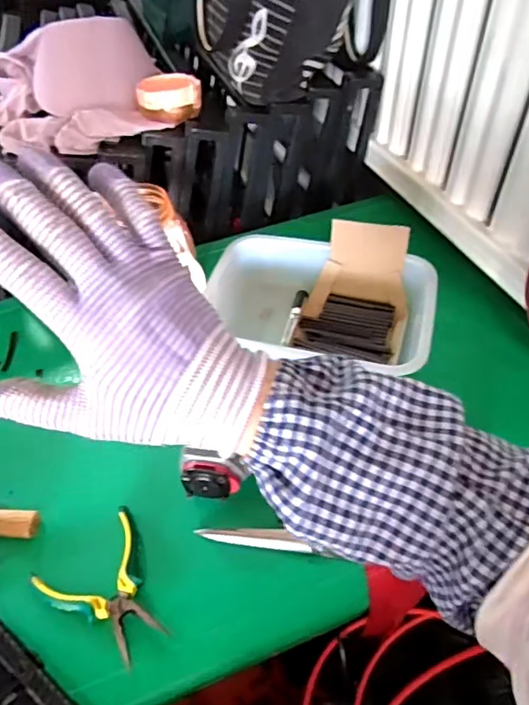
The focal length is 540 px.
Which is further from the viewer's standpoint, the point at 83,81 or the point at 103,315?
the point at 83,81

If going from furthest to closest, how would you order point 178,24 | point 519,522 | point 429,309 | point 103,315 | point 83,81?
point 178,24 → point 83,81 → point 429,309 → point 519,522 → point 103,315

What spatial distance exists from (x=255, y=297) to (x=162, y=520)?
337 mm

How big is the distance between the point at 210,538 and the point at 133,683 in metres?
0.139

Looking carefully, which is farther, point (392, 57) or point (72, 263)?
point (392, 57)

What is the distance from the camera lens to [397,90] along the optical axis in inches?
31.10

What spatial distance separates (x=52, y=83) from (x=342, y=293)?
505 millimetres

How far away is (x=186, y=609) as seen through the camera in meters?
0.504

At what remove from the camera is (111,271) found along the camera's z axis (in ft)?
0.899

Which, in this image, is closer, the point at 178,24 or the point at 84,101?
the point at 84,101

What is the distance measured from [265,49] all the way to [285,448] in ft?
2.127

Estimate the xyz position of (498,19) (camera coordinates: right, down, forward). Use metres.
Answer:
(0.255, -0.364, 0.591)

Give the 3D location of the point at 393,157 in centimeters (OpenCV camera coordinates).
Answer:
(19.8, -29.8, 82.8)

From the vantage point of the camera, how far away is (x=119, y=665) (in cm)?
47.9

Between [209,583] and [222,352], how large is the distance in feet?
1.045

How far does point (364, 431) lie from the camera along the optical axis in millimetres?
295

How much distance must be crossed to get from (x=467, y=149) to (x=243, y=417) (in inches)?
22.68

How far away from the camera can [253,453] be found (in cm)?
28.8

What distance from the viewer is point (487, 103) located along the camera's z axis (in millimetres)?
642

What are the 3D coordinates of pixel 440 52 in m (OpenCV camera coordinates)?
(0.224, -0.383, 0.691)

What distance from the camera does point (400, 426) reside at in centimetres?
30.1

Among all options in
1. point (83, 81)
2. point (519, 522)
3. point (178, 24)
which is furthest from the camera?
point (178, 24)

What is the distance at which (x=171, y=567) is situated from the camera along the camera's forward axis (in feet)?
1.745
